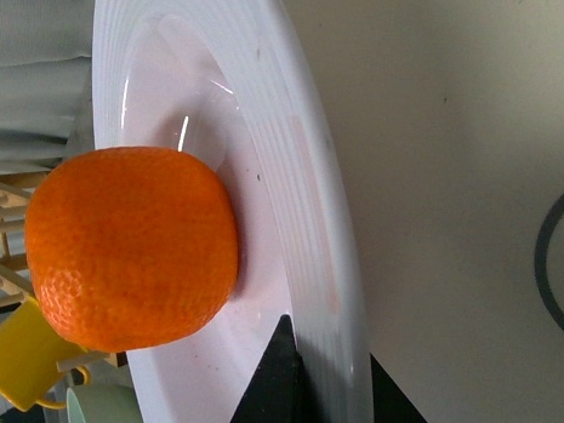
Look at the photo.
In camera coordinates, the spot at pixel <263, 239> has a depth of 148 mm.
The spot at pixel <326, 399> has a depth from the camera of 75 mm.
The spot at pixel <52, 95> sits 393 mm from the camera.
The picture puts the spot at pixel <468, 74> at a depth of 87 mm.
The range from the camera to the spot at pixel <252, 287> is 162 mm.
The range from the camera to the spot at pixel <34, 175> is 479 mm.
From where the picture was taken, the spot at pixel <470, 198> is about 91 mm away.
